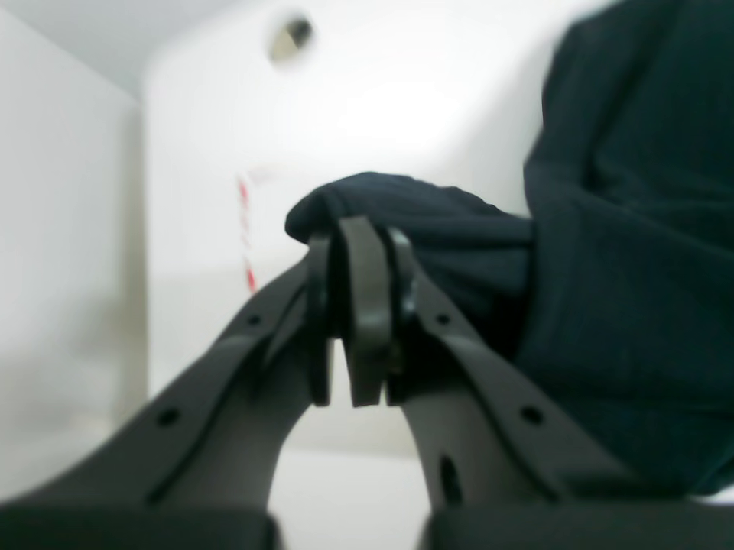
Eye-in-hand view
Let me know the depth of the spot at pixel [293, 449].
39.0 cm
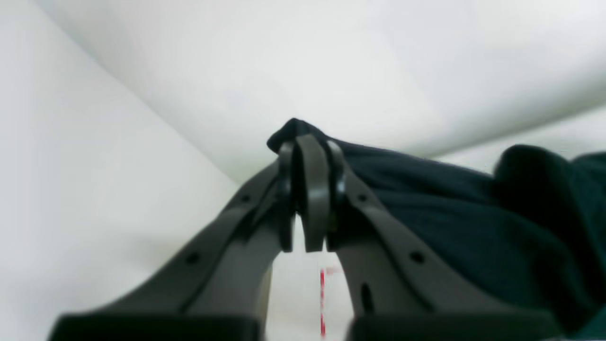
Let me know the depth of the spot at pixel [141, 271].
56.3 cm
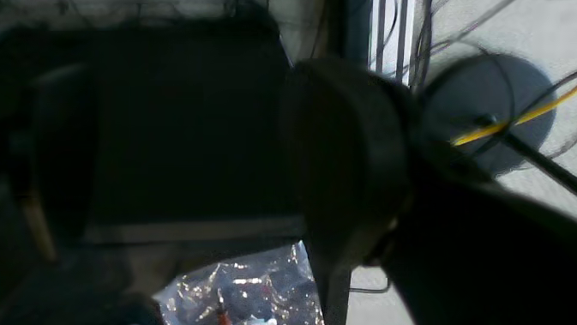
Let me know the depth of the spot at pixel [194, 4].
67.7 cm
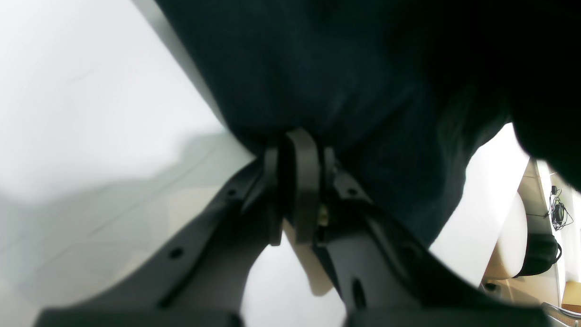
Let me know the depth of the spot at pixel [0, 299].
8.0 cm
